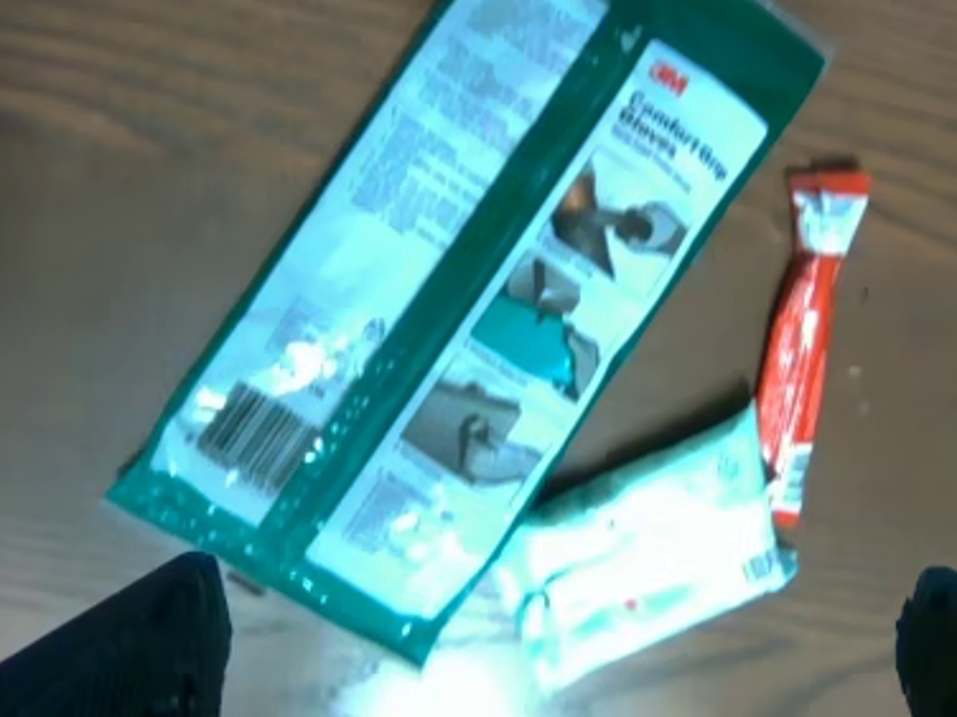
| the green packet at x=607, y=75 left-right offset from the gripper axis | right 13 mm |
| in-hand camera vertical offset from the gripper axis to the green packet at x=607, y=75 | up 17 mm |
